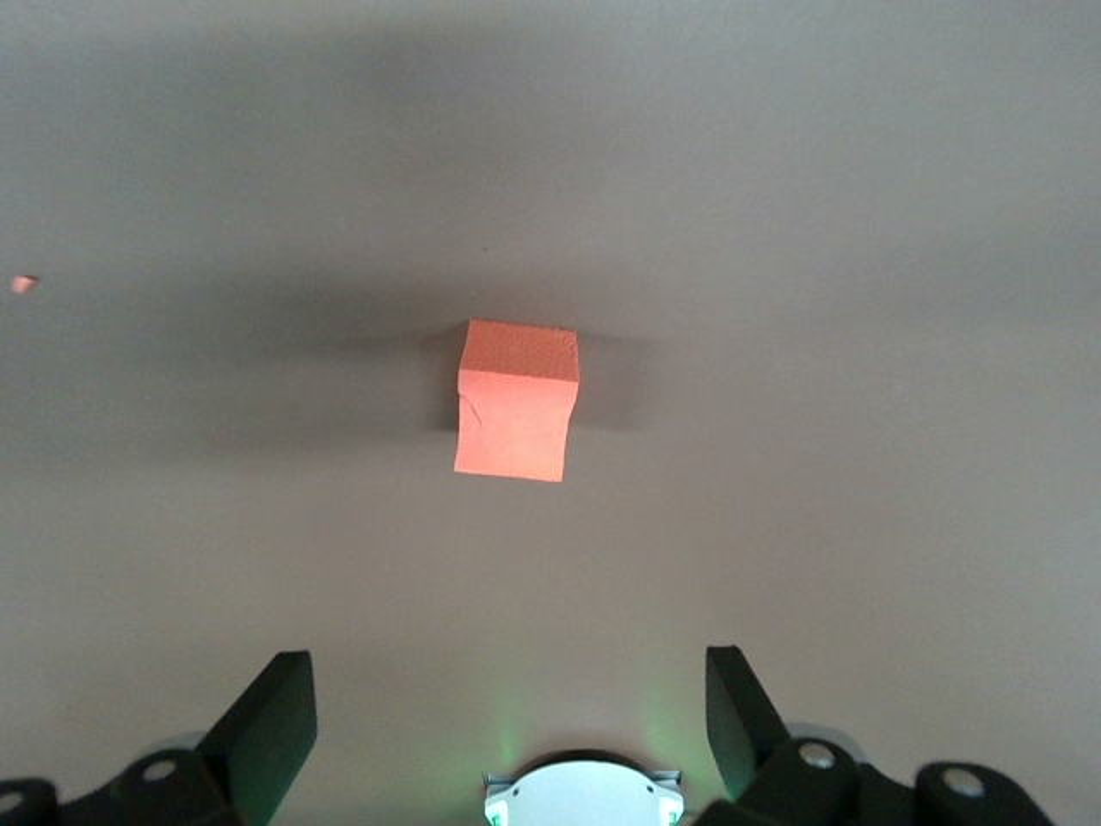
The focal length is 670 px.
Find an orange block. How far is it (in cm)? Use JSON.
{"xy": [518, 370], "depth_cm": 32.7}
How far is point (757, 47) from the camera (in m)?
0.294
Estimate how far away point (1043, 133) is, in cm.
31.3
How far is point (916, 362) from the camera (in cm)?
38.2
